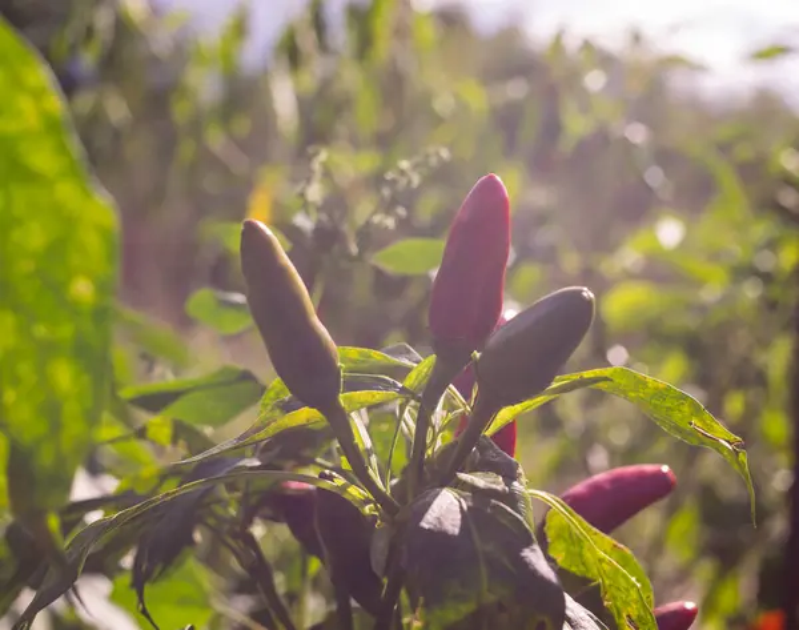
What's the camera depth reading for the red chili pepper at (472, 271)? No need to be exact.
32 cm
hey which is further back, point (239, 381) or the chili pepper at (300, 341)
point (239, 381)
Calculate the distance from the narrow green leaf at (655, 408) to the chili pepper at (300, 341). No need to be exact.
8 cm
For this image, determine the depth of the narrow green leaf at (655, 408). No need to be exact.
32 cm
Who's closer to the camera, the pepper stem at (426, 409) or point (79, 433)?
point (79, 433)
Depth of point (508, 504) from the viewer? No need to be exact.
30 cm
